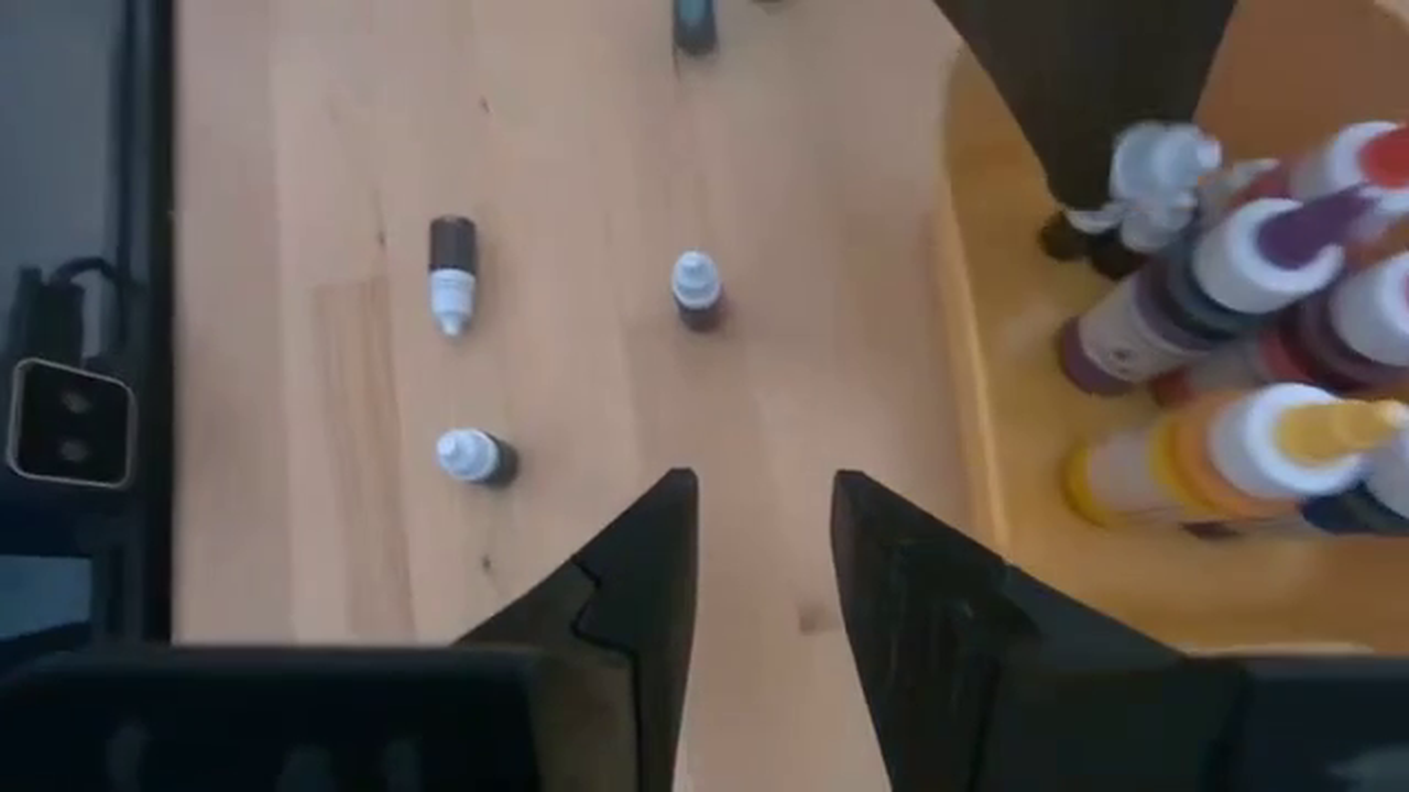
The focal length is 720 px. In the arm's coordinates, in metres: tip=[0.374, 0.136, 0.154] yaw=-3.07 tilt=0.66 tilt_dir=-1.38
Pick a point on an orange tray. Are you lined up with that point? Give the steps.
Orange tray: at (1284, 592)
Spot straight below the gripper: (775, 574)
Offset right in the picture ~ 0.178 m
Offset up in the picture ~ -0.007 m
Picture right, in the arm's axes = (cos(yaw), sin(yaw)) = (cos(-3.07), sin(-3.07)) = (-0.997, -0.072)
Picture up, in the arm's axes = (-sin(yaw), cos(yaw)) = (0.072, -0.997)
Move = offset right * picture right + offset up * picture up = 0.178 * (-0.997, -0.072) + (-0.007) * (0.072, -0.997) = (-0.178, -0.006) m
Goal = tip + move = (0.374, 0.136) + (-0.178, -0.006) = (0.196, 0.130) m
Length of the move = sqrt((-0.178)**2 + (-0.006)**2) = 0.178 m
Lined up (within 0.02 m)? 0.178 >= 0.02, so no
